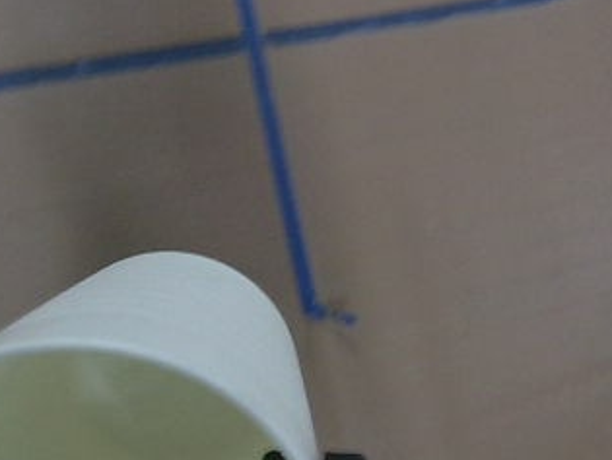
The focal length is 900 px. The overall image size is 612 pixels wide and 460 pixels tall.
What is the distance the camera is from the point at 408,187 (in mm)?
517

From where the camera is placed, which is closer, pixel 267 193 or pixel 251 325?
pixel 251 325

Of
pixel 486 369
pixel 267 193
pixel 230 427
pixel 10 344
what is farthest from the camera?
pixel 486 369

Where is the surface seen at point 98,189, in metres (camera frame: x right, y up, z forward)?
(-0.107, 0.021, 0.458)

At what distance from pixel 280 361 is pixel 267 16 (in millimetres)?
349

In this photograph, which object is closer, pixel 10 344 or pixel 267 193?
pixel 10 344

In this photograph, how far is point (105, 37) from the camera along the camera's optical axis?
0.468 meters

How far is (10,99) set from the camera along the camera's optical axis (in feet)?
1.468

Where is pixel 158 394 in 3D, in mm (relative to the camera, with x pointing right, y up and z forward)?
(-35, -39, 215)

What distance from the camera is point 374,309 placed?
50.3 cm

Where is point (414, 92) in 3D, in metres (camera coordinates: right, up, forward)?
(0.063, 0.080, 0.525)

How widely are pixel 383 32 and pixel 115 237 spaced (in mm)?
197

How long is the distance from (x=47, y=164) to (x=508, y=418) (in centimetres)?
29.1

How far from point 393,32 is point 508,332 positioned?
0.186 m

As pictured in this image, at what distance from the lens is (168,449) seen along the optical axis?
21.4cm

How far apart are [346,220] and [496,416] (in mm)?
140

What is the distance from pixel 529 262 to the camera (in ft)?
1.763

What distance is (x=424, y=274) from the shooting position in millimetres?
515

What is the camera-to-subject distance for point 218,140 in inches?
19.02

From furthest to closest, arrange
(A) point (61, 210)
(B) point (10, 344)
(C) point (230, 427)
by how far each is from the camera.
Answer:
(A) point (61, 210)
(C) point (230, 427)
(B) point (10, 344)

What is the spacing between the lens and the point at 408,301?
1.673 ft

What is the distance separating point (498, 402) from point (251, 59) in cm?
23.8

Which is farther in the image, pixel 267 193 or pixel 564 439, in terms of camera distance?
pixel 564 439
